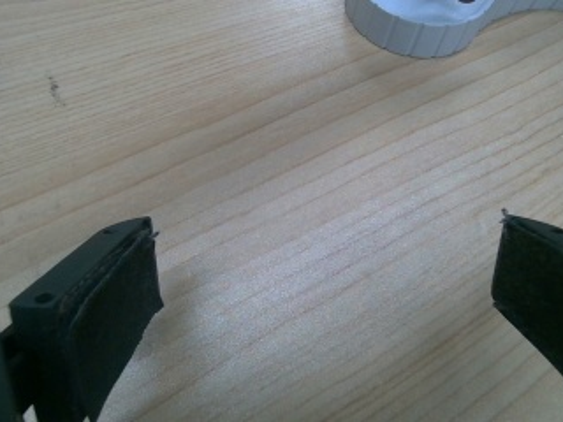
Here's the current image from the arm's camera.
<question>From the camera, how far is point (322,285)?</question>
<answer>It's about 11.4 cm away.</answer>
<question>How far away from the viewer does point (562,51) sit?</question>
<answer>Roughly 16.1 cm from the viewpoint.</answer>
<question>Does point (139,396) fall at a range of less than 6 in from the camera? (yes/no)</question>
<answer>Yes.</answer>
